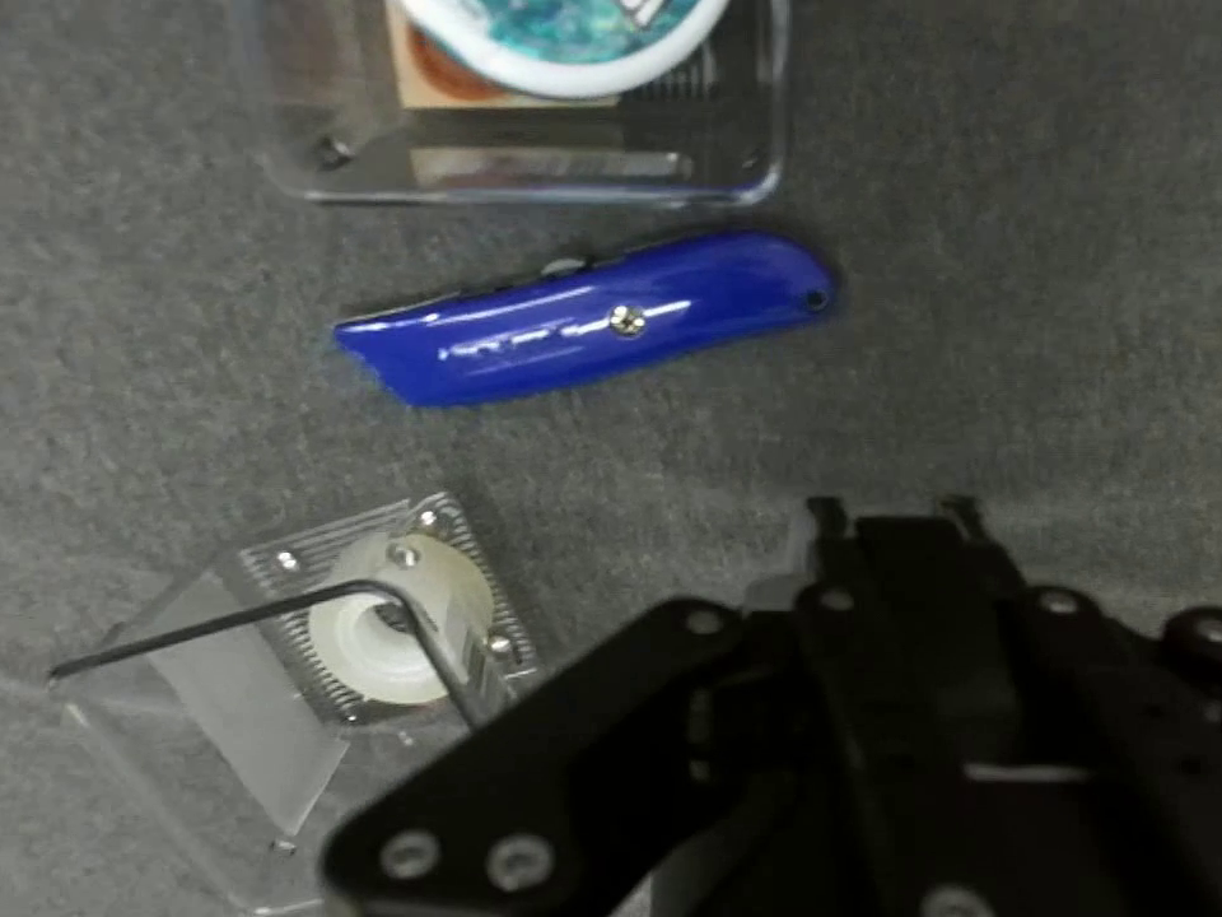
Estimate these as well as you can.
Operator: What width must the gripper clear to close on the glossy blue utility knife at pixel (591, 317)?
Robot: Something like 3.1 cm.
Operator: Looking at this photo, what's the depth of the glossy blue utility knife at pixel (591, 317)?
Robot: About 25.9 cm.
Operator: Need to know how long the glossy blue utility knife at pixel (591, 317) is before moving on.
Robot: I'd put the glossy blue utility knife at pixel (591, 317) at 13.3 cm.
